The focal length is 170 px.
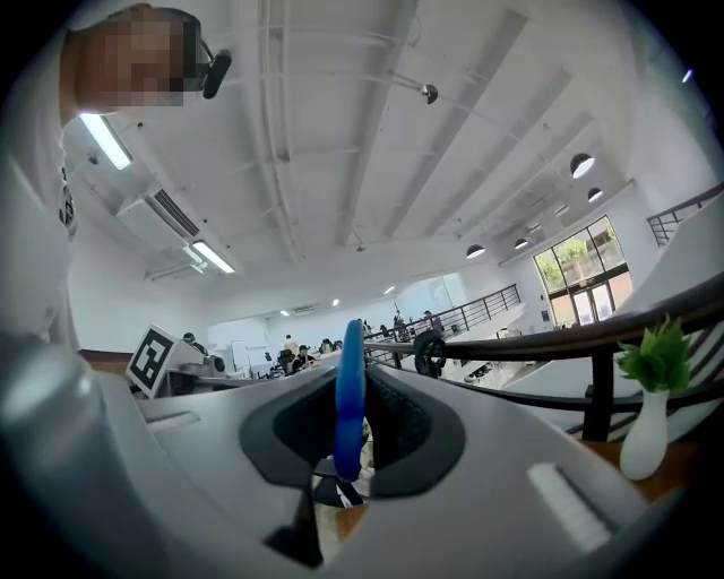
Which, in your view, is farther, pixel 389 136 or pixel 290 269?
pixel 290 269

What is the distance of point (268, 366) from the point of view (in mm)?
5924

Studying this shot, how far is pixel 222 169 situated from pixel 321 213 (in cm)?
204.9

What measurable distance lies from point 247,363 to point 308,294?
12.258ft

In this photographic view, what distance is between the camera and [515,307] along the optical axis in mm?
5351

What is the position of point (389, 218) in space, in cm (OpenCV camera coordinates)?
(85.0, -174.3, 439.1)

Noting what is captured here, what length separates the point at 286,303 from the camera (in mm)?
4344

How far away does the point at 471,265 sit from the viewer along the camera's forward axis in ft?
18.484

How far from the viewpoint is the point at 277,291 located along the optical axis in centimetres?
432.5

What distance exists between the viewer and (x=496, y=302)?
17.886ft

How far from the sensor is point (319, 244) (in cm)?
454.2

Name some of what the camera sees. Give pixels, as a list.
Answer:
- blue handle [348, 386]

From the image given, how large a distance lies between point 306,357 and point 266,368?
3748 millimetres

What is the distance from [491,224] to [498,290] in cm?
256.4

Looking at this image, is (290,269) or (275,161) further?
(290,269)

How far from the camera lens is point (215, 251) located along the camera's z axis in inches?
91.39

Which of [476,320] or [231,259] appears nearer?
[231,259]

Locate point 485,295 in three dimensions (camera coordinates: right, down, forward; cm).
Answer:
(483.7, 45.5, 560.4)
